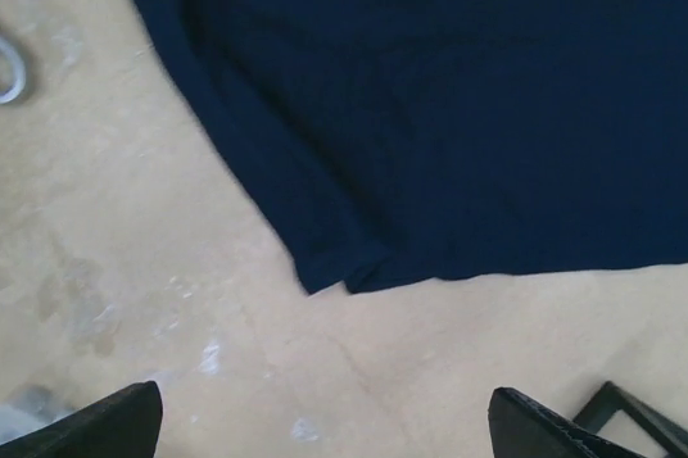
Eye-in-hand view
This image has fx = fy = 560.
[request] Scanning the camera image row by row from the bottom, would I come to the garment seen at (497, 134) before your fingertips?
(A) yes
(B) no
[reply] B
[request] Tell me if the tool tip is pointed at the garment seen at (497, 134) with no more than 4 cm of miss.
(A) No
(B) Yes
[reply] A
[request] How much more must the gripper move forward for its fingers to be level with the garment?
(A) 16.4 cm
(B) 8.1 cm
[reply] A
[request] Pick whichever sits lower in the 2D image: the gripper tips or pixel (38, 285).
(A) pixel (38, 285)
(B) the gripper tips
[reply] B
